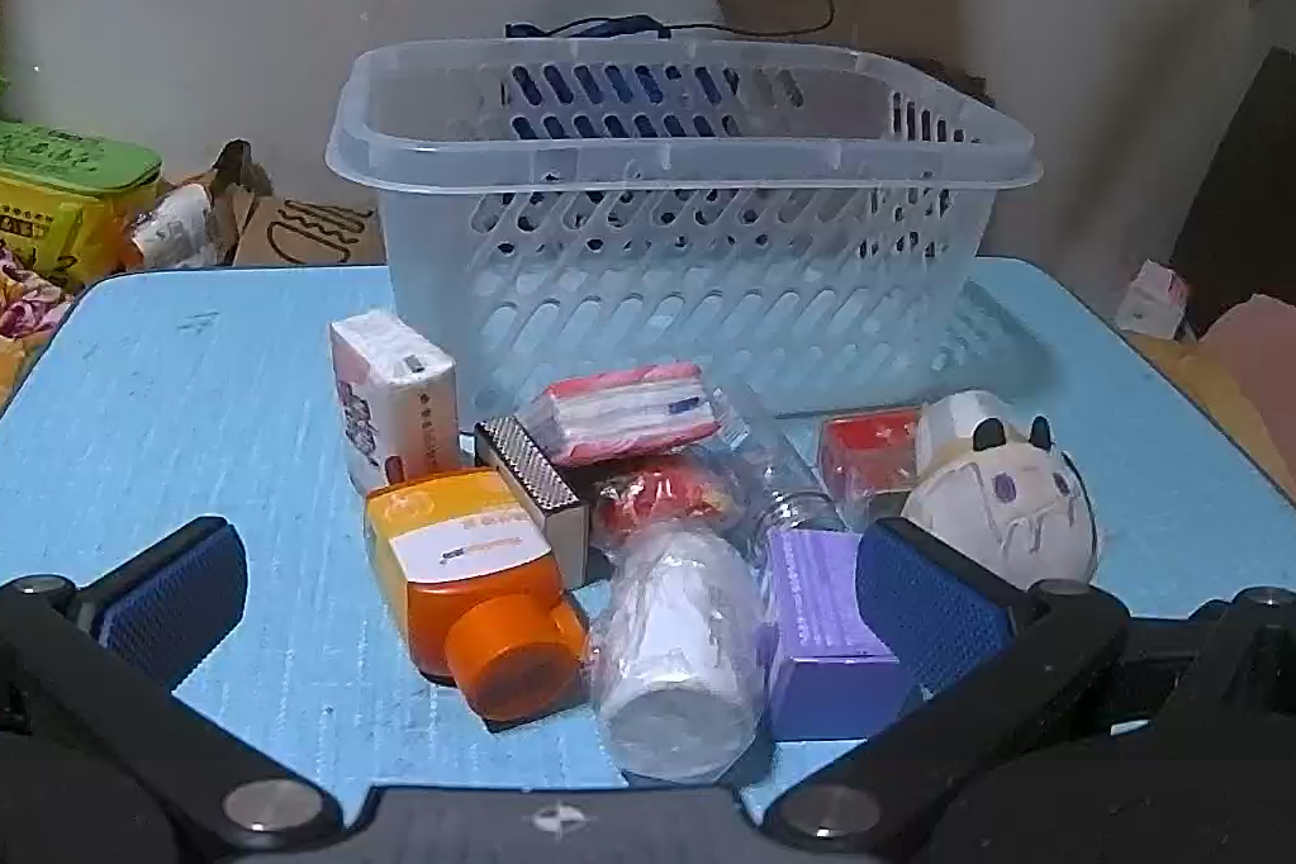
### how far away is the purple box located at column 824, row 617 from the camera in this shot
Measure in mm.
Measured from the camera, the purple box located at column 824, row 617 is 251 mm away.

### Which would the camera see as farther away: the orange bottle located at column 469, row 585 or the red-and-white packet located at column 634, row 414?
Of the orange bottle located at column 469, row 585 and the red-and-white packet located at column 634, row 414, the one sitting further away is the red-and-white packet.

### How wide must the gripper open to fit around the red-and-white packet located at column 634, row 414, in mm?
The real-world width of the red-and-white packet located at column 634, row 414 is close to 29 mm.

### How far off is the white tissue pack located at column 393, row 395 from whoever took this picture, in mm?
The range from the camera to the white tissue pack located at column 393, row 395 is 298 mm.

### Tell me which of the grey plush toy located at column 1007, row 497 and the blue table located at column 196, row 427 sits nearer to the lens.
Of the grey plush toy located at column 1007, row 497 and the blue table located at column 196, row 427, the lower depth value goes to the grey plush toy.

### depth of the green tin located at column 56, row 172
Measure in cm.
The camera sees the green tin located at column 56, row 172 at a depth of 103.8 cm.

